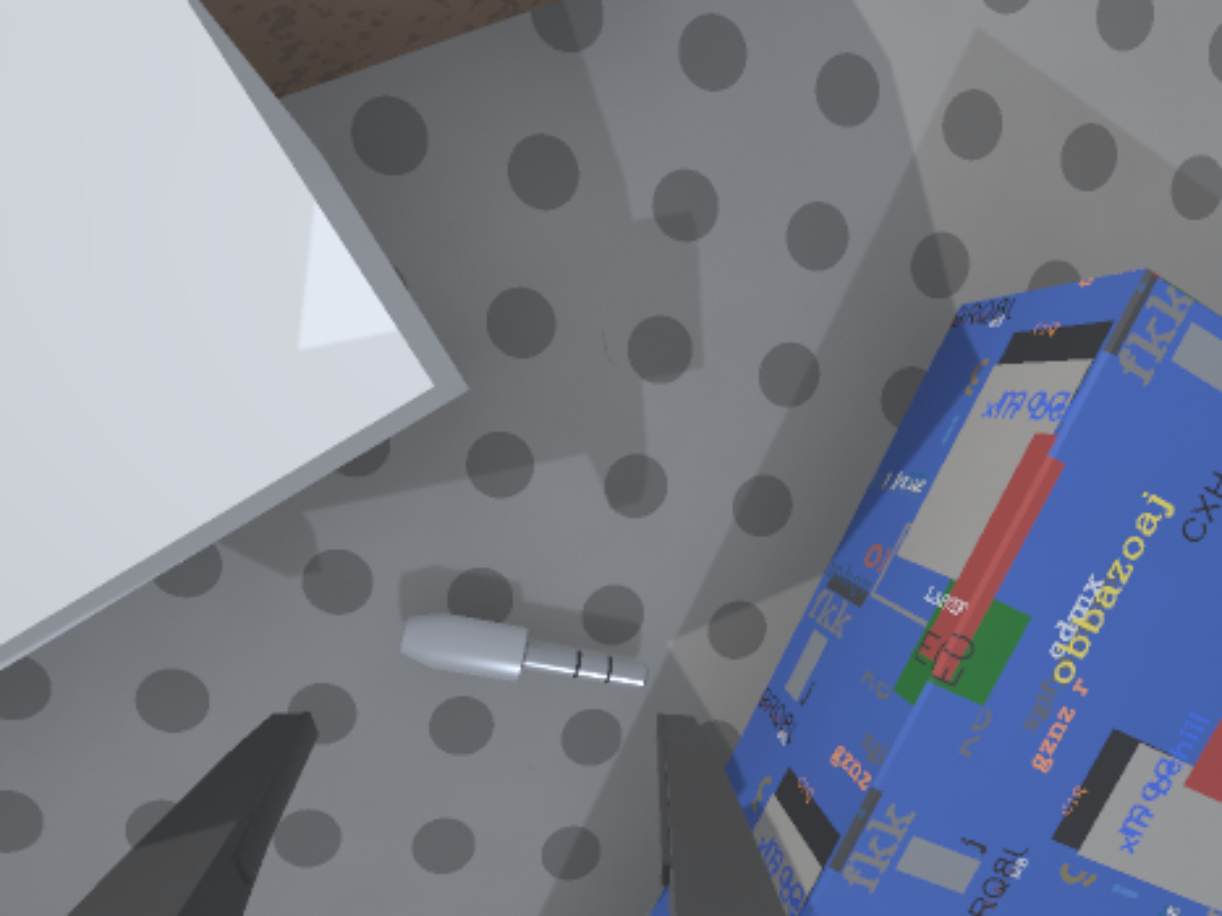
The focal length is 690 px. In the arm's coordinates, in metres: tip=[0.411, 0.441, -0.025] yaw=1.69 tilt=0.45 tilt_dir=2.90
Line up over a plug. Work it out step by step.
Plug: at (508, 652)
Spot straight below the gripper: (489, 677)
Gap right in the picture ≈ 0.005 m
Gap up in the picture ≈ 0.006 m
Picture right, in the arm's axes = (cos(yaw), sin(yaw)) = (cos(1.69), sin(1.69)) = (-0.119, 0.993)
Picture up, in the arm's axes = (-sin(yaw), cos(yaw)) = (-0.993, -0.119)
Move = gap right * picture right + gap up * picture up = 0.005 * (-0.119, 0.993) + 0.006 * (-0.993, -0.119) = (-0.007, 0.004) m
Goal = tip + move = (0.411, 0.441) + (-0.007, 0.004) = (0.404, 0.445) m
Length of the move = sqrt((-0.007)^2 + 0.004^2) = 0.008 m
Already lined up (within 0.02 m)? 0.008 < 0.02, so yes
